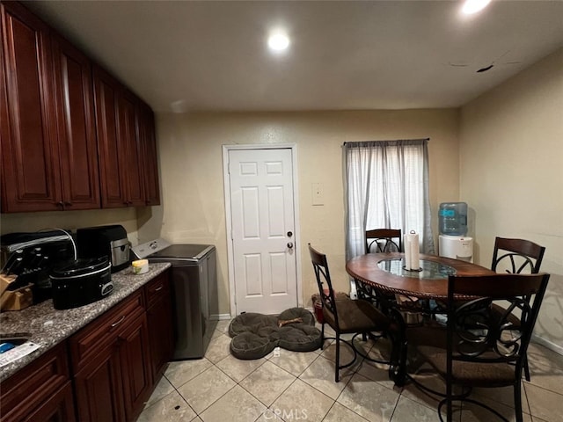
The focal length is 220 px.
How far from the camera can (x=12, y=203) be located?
3.43 ft

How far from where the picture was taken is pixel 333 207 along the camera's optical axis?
275 cm

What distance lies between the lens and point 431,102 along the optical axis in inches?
101

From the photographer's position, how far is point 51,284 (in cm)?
115

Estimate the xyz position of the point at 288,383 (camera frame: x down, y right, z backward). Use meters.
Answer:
(1.31, 0.06, -1.69)

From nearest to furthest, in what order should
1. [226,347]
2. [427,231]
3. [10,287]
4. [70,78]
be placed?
1. [10,287]
2. [70,78]
3. [226,347]
4. [427,231]

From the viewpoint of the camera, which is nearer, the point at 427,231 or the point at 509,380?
the point at 509,380

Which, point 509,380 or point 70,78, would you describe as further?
point 70,78

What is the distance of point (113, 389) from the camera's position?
3.98ft

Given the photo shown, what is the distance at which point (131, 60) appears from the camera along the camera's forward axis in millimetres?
1645

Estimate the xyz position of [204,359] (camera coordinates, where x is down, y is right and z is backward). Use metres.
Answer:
(1.32, -0.69, -1.99)

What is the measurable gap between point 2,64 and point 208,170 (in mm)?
1659

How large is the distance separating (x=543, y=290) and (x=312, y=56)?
1.96 metres

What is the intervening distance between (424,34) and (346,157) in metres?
1.31

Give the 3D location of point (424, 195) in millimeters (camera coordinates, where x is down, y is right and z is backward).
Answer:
(-186, 1729, -2695)

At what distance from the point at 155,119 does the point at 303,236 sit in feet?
7.25

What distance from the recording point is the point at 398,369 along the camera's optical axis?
5.42 ft

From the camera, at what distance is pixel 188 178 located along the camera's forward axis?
262 centimetres

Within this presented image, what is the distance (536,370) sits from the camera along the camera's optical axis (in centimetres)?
171

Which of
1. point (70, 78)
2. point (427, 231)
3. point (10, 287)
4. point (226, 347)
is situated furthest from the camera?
point (427, 231)

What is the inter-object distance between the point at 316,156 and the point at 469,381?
225 cm

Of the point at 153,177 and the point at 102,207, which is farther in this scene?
the point at 153,177

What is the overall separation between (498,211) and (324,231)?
181 cm
